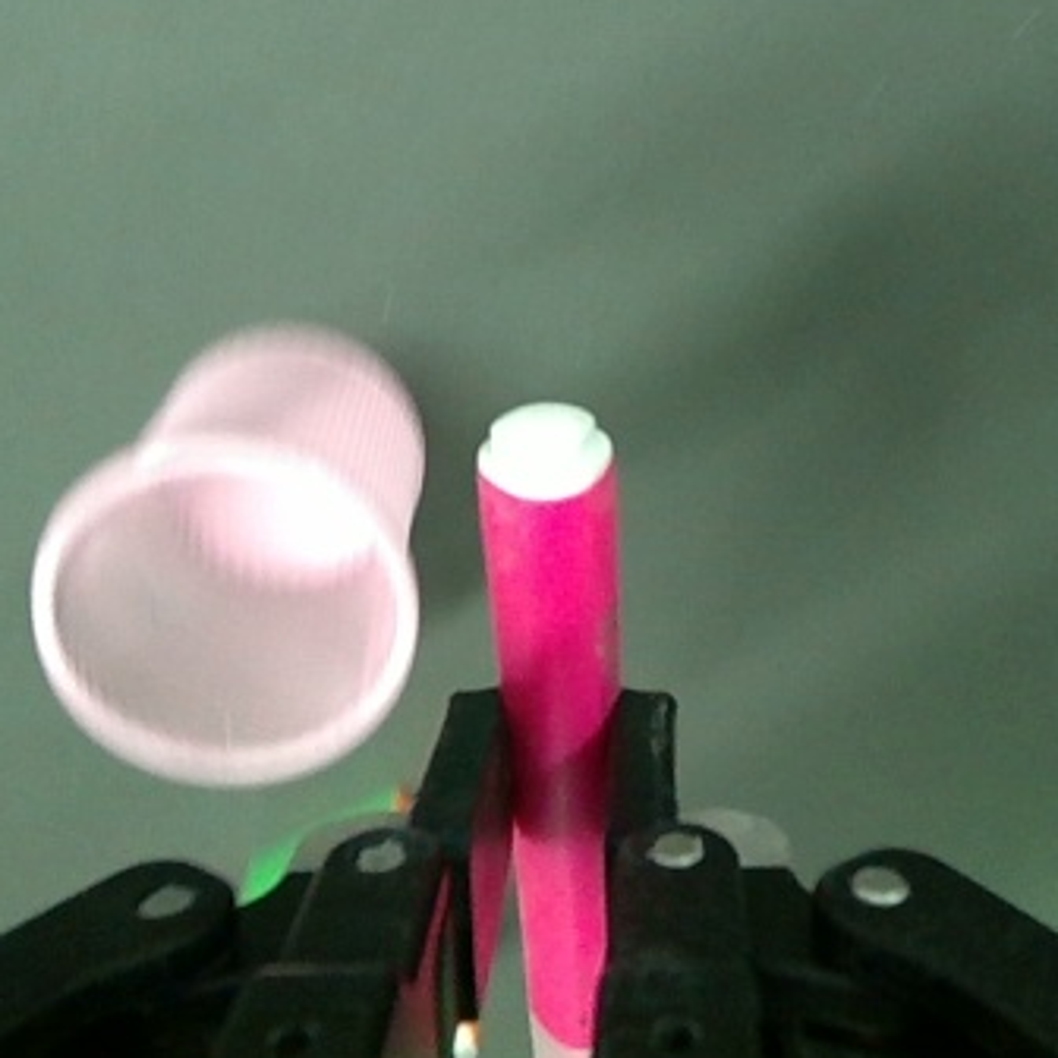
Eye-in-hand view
How wide should I open the fingers to get around the pink cup? Round it.
Width-wise, the pink cup comes in at 3 in.
depth from camera for the pink cup
Round it.
The distance from the camera to the pink cup is 15 in.
